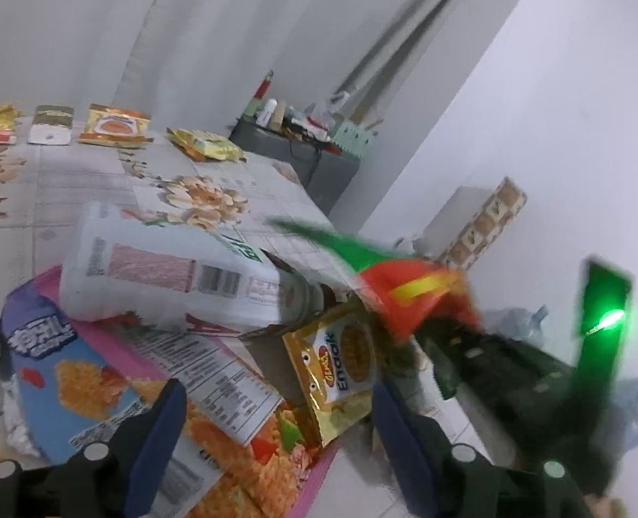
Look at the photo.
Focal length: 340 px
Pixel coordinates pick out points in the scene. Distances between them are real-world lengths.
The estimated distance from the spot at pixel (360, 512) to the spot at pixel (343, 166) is 128.8 cm.
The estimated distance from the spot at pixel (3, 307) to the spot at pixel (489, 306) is 186.8 cm.
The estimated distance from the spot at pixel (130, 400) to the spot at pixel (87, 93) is 93.0 cm.
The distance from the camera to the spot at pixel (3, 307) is 12.3 cm.
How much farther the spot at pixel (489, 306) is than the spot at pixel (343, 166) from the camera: 29.2 cm.
